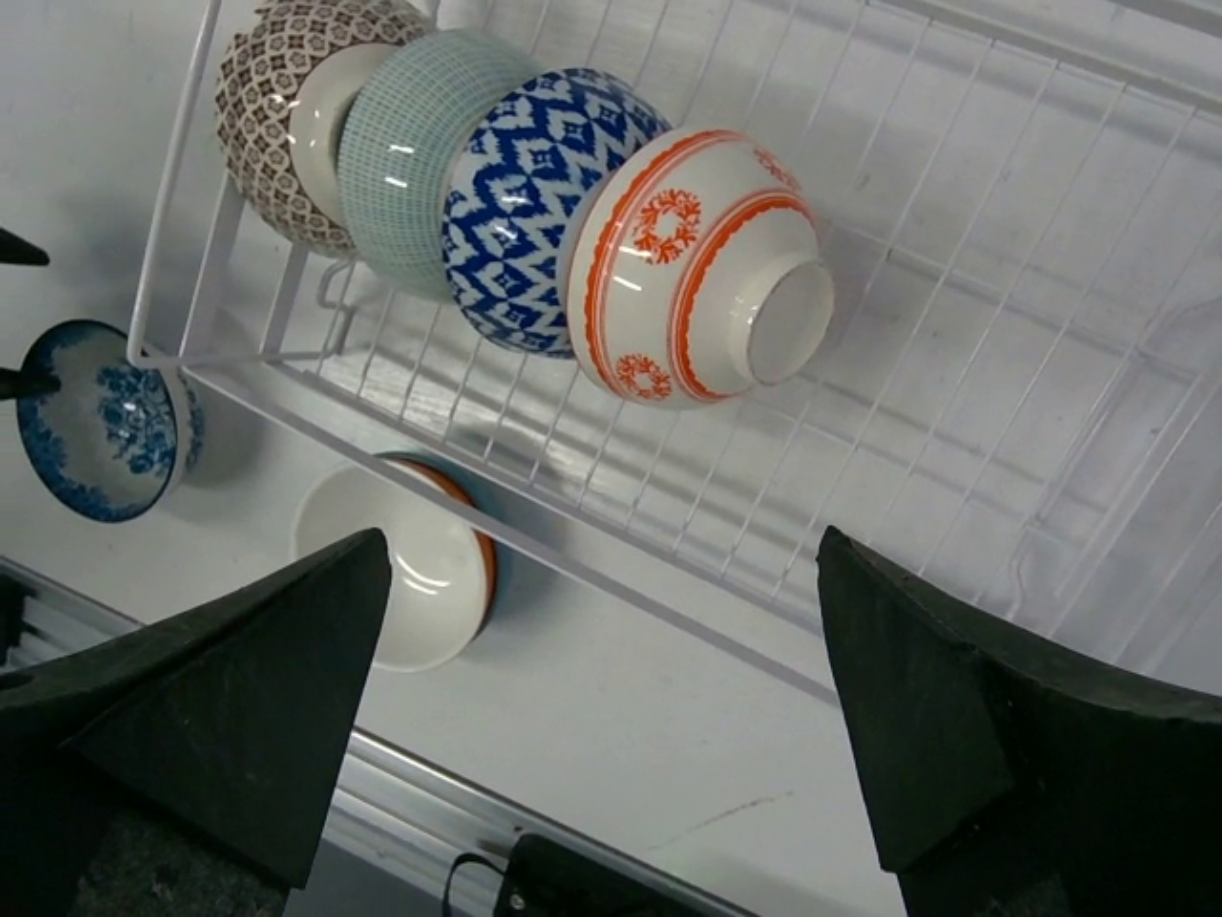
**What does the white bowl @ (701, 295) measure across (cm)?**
roughly 9 centimeters

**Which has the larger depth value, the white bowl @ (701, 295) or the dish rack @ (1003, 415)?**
It would be the dish rack.

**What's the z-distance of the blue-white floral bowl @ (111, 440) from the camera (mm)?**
I'd say 480 millimeters.

